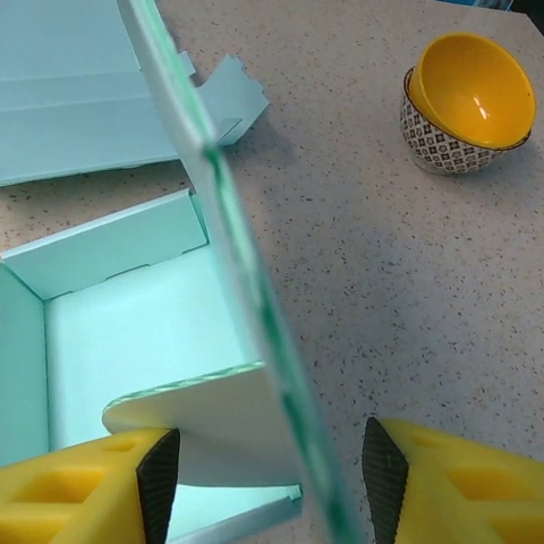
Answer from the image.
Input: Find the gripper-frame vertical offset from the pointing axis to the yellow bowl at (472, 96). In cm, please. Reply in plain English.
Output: That's 4.1 cm up, gripper frame.
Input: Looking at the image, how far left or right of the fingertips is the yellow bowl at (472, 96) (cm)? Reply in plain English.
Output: From here, 19.0 cm to the right.
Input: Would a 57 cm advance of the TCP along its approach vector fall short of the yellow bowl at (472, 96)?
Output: No.
